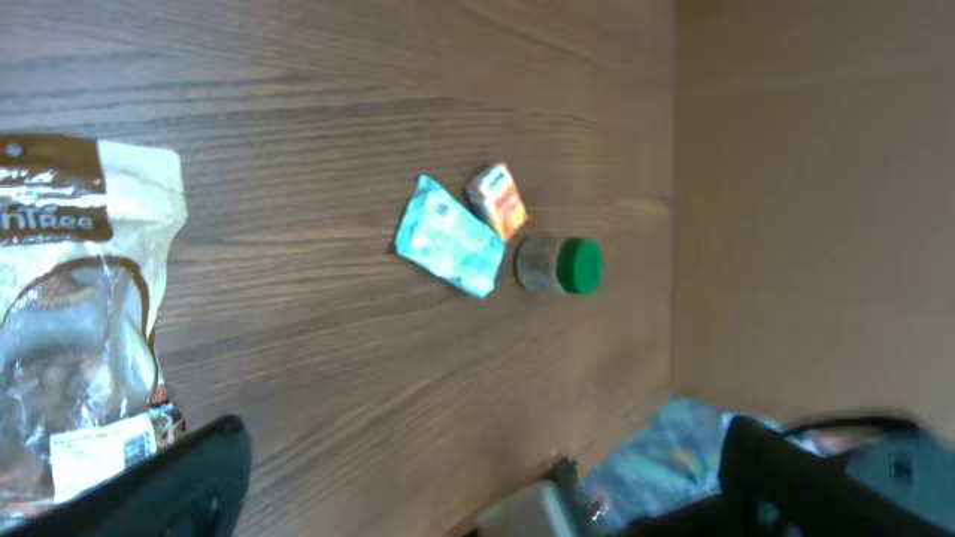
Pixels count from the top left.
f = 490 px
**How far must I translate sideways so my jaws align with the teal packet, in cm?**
left: 3.2

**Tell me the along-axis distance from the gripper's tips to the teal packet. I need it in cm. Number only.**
36.4

